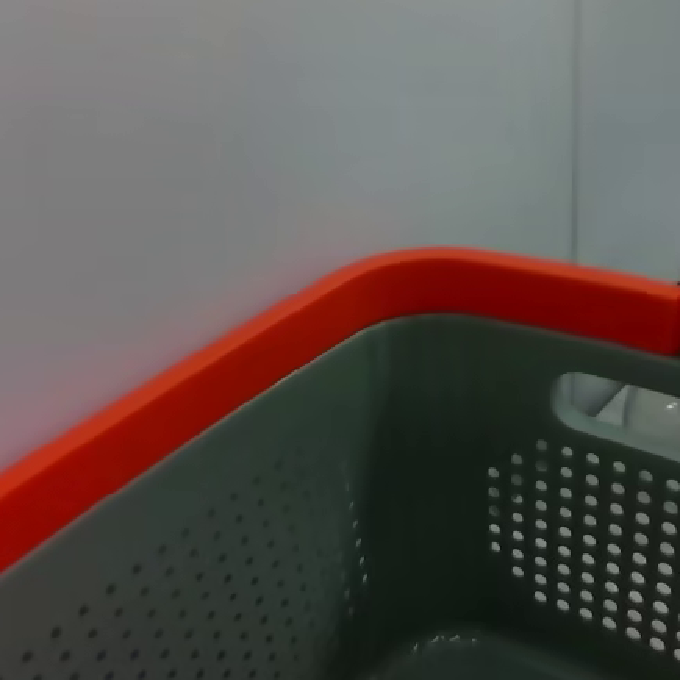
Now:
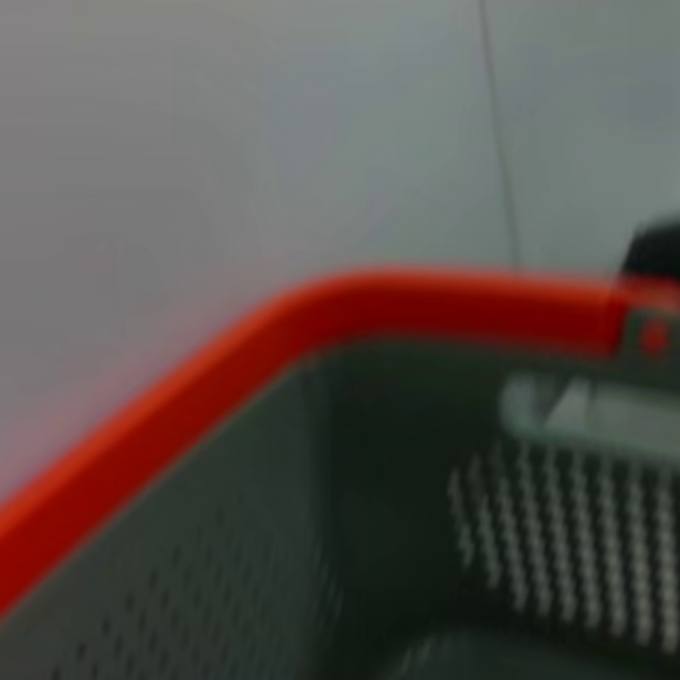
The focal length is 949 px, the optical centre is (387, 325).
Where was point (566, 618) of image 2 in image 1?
[581, 631]
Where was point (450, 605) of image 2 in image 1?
[468, 603]
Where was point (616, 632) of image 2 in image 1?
[629, 651]
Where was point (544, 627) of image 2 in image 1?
[558, 638]
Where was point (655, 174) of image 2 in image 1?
out of view
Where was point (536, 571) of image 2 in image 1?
[558, 578]
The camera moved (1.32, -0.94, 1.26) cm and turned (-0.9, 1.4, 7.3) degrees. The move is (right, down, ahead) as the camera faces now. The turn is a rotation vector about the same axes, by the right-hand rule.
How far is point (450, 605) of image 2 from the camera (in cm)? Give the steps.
Same point in image 1: (468, 603)
Lens distortion: small
Corrected for the turn = (468, 603) rotated by (0.9, -1.4, -7.3) degrees = (478, 575)
Disparity in y = 575 - 605 = -30 px
Pixels from centre = 575 - 325 = 250 px
Depth = (focal length * move down - pixels from centre * move ahead) / disparity = (949 * (-0.94) - 250 * 1.26) / (-30) = (-892.06 - 315) / (-30) = -1207.06 / (-30) = 40.2 cm
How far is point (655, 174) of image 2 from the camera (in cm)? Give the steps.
Same point in image 1: out of view, so can't triangulate
Depth by eye: about 61.9 cm
